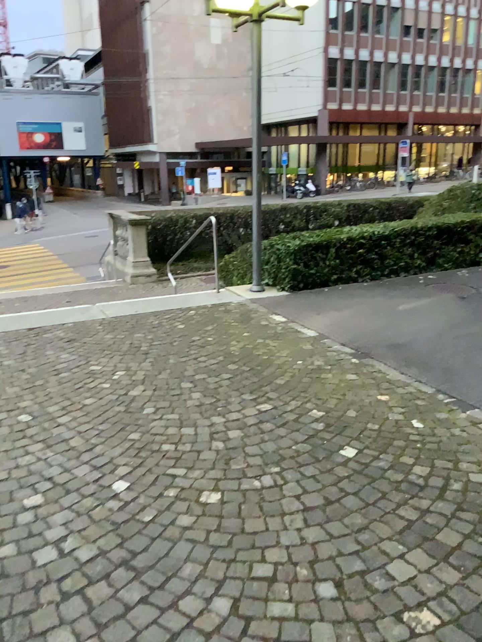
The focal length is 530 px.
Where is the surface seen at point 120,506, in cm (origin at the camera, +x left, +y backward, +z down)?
(55, -247, 89)

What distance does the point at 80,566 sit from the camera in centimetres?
210

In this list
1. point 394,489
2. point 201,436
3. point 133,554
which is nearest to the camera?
point 133,554

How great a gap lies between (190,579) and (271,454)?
3.21 ft

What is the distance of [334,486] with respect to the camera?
259cm

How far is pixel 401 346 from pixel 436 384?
2.68ft

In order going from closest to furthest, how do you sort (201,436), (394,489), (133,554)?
(133,554)
(394,489)
(201,436)

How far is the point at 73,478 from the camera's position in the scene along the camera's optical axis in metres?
2.70

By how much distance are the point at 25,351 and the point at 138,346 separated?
0.97 m

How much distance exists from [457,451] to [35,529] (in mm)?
2143

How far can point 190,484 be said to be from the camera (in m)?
2.63

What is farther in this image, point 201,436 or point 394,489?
point 201,436

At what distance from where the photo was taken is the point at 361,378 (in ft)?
12.9

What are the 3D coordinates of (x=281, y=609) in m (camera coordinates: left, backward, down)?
(-0.14, -1.86, 1.03)

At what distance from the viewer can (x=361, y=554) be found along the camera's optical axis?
2.13m

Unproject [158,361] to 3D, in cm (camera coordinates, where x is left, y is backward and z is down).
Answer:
(67, -437, 39)

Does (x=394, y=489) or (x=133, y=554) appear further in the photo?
(x=394, y=489)

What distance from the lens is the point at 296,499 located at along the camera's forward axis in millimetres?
2492

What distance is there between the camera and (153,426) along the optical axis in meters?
3.25

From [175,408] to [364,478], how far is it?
1354 mm

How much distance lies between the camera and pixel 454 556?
2107 mm

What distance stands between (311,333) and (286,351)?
529 mm
